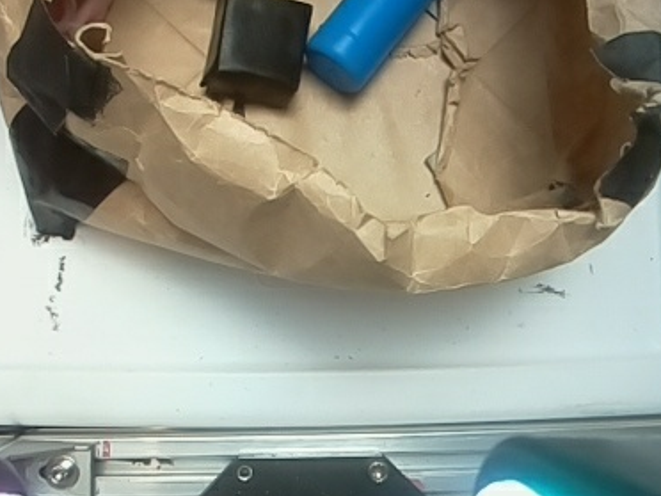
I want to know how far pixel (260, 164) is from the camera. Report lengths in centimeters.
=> 18.7 cm
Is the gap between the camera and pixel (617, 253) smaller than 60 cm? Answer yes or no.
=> Yes
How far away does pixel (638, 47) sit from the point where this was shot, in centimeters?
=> 21.4 cm
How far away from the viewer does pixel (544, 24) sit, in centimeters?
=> 32.3 cm
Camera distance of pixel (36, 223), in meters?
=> 0.286 m
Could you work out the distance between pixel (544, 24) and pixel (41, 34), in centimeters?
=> 25.3 cm
